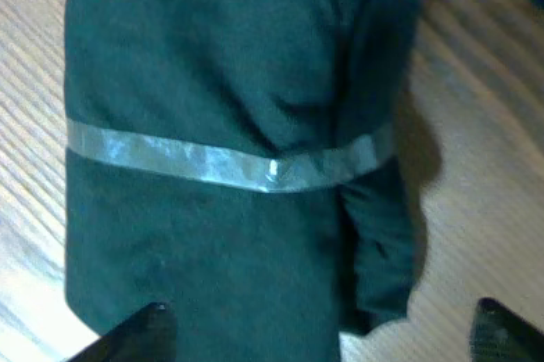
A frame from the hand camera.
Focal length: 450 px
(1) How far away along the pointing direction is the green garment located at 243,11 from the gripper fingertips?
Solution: 3.1 in
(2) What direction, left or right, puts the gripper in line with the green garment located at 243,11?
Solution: left
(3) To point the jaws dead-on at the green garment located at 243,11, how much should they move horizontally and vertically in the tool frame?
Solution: 0.8 in left, then 2.1 in up
